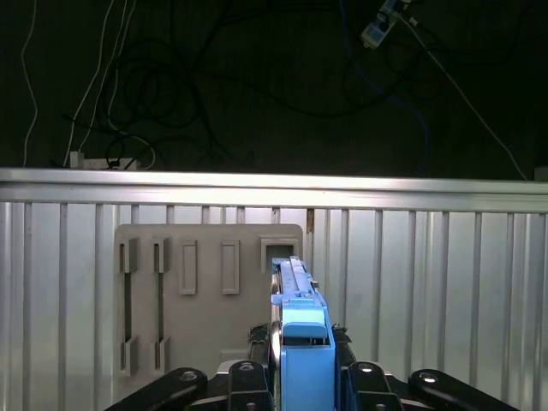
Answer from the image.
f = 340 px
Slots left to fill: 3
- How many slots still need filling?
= There are 3 slots left to fill.
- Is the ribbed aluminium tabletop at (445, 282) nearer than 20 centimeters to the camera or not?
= No
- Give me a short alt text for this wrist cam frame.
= A robot gripper with a bright blue part at its centre sits over a grey slotted tray on a ribbed metal surface.
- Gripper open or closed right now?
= It looks closed or nearly closed, with no clear gap at the middle.
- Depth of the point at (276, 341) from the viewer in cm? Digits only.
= 13.4
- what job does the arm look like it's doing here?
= Handling parts at a slotted tray
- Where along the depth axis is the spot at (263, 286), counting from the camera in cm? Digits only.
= 37.6
